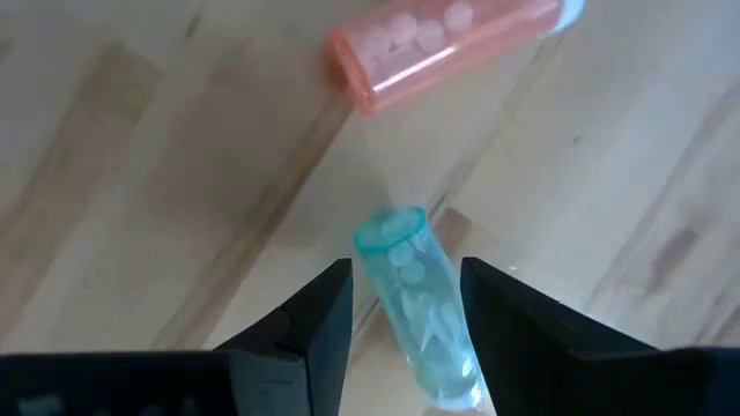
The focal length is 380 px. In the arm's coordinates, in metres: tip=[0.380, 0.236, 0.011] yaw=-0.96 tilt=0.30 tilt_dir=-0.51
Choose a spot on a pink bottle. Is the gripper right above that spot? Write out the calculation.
Pink bottle: pixel (422, 38)
Going straight down, the gripper lands at: (407, 265)
Offset right in the image ≈ 0.006 m
Offset up in the image ≈ 0.066 m
Image right, in the arm's axes = (cos(yaw), sin(yaw)) = (cos(-0.96), sin(-0.96)) = (0.574, -0.819)
Image up, in the arm's axes = (-sin(yaw), cos(yaw)) = (0.819, 0.574)
Move = offset right * image right + offset up * image up = 0.006 * (0.574, -0.819) + 0.066 * (0.819, 0.574) = (0.057, 0.033) m
Target = tip + move = (0.380, 0.236) + (0.057, 0.033) = (0.437, 0.269) m
Length of the move = sqrt(0.057^2 + 0.033^2) = 0.066 m
Lined up (within 0.02 m)? 0.066 >= 0.02, so no
